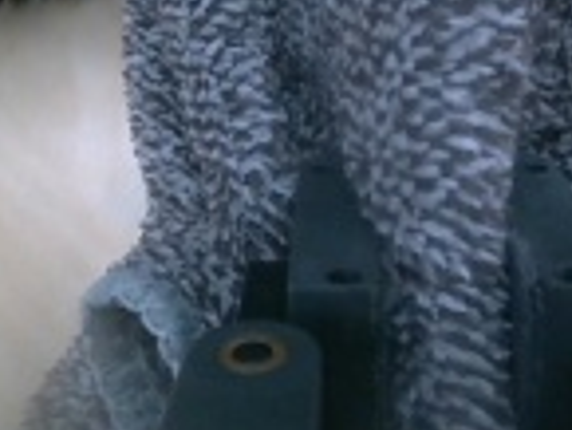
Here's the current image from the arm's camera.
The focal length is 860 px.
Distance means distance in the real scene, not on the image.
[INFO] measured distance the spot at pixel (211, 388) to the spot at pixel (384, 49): 3.8 centimeters
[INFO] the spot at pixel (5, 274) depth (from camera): 16.8 centimeters
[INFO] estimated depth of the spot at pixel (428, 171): 8.0 centimeters
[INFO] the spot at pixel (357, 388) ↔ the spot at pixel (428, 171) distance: 2.1 centimeters
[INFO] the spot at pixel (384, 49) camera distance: 8.4 centimeters
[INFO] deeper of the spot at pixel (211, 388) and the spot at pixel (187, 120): the spot at pixel (187, 120)
